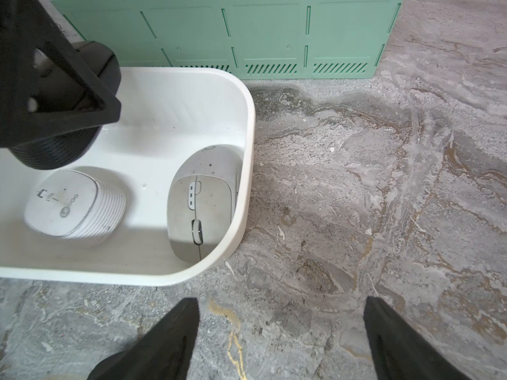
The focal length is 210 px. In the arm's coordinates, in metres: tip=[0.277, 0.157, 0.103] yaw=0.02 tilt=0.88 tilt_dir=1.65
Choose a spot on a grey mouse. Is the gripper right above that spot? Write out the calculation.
Grey mouse: at (203, 193)
Where the gripper would land: (297, 300)
Offset right in the image ≈ -0.075 m
Offset up in the image ≈ 0.075 m
Image right, in the arm's axes = (cos(yaw), sin(yaw)) = (cos(0.02), sin(0.02)) = (1.000, 0.020)
Image up, in the arm's axes = (-sin(yaw), cos(yaw)) = (-0.020, 1.000)
Move = offset right × image right + offset up × image up = -0.075 × (1.000, 0.020) + 0.075 × (-0.020, 1.000) = (-0.076, 0.073) m
Goal = tip + move = (0.277, 0.157) + (-0.076, 0.073) = (0.201, 0.230) m
Length of the move = √((-0.076)² + 0.073²) = 0.105 m
Lined up (within 0.02 m)? 0.105 ≥ 0.02, so no
